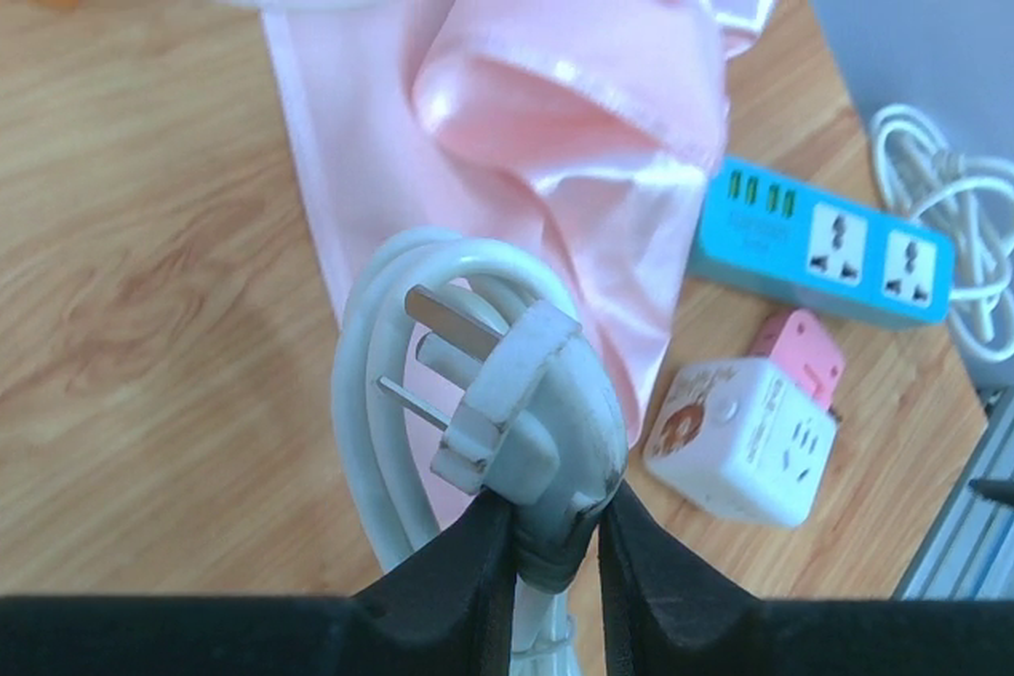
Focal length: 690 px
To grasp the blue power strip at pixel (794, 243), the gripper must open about 5 centimetres.
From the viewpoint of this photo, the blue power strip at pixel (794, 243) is 33 centimetres away.
